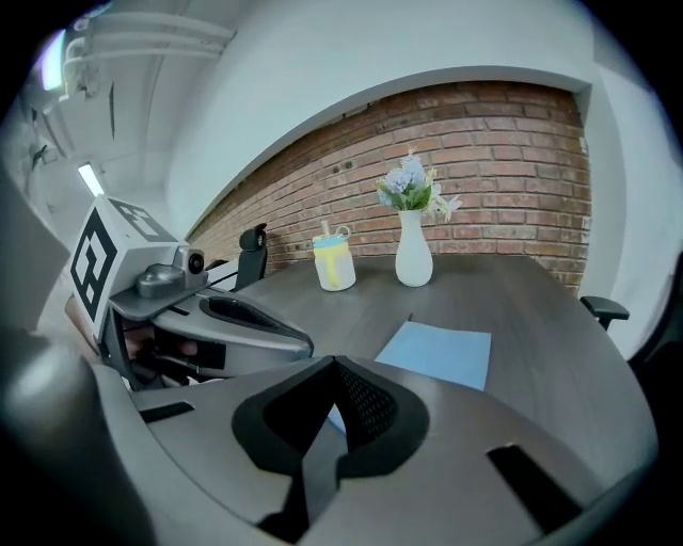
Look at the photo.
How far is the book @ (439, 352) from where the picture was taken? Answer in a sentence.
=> The estimated depth of the book @ (439, 352) from the camera is 20.9 cm.
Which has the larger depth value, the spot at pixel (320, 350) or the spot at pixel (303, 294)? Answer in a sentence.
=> From the camera's viewpoint, the farther of the spot at pixel (320, 350) and the spot at pixel (303, 294) is the spot at pixel (303, 294).
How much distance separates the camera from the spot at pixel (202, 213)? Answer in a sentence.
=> Relative to the camera, the spot at pixel (202, 213) sits at a depth of 139.7 cm.
